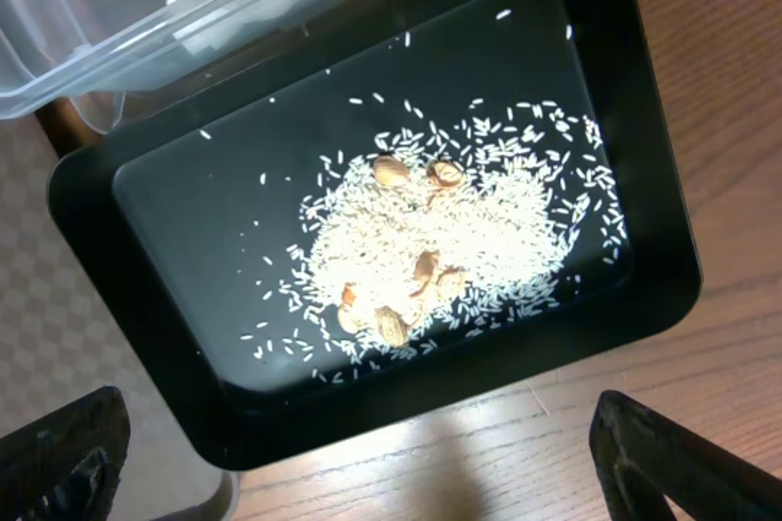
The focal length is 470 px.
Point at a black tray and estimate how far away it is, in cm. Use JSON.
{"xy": [112, 203], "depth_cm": 25.3}
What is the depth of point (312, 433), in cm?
26.2
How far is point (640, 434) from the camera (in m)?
0.079
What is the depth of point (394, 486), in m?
0.310
